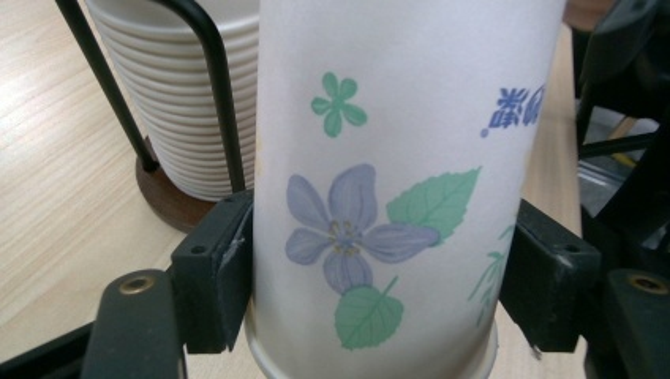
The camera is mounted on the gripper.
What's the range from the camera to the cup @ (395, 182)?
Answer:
5 centimetres
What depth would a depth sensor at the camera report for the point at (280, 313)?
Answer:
6 centimetres
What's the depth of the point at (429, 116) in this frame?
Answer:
5 centimetres
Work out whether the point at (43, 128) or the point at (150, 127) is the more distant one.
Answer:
The point at (43, 128)
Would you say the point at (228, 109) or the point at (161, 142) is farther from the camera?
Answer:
The point at (161, 142)
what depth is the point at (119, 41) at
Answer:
12 centimetres
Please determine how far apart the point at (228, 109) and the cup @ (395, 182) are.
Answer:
9 centimetres
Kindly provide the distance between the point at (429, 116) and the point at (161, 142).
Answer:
15 centimetres
